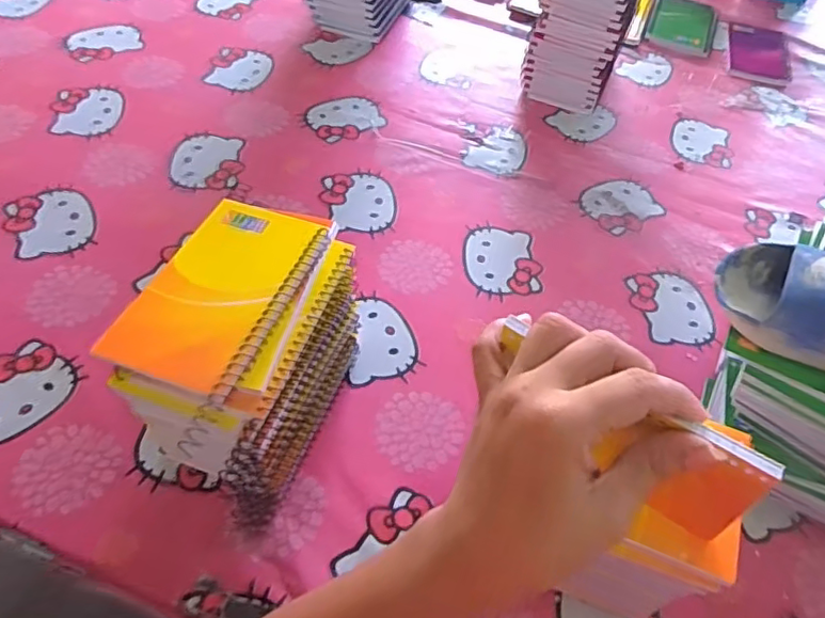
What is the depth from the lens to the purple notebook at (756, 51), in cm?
88.3
